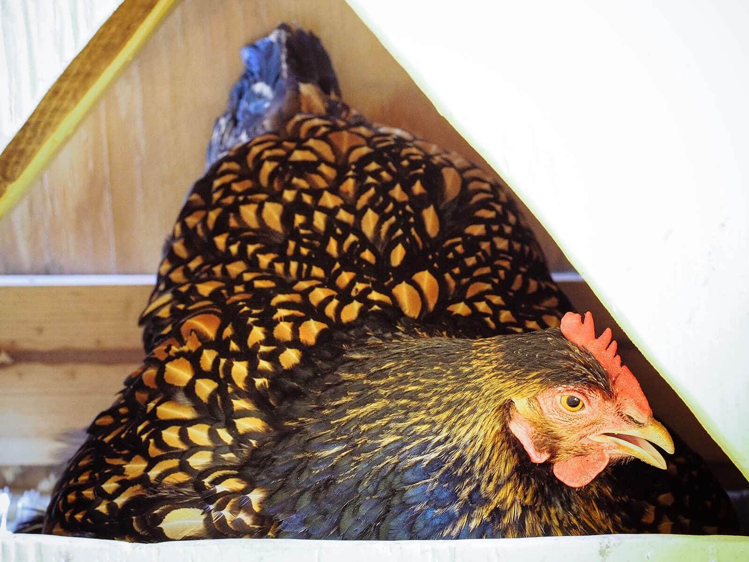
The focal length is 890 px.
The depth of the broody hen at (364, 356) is 39 centimetres.
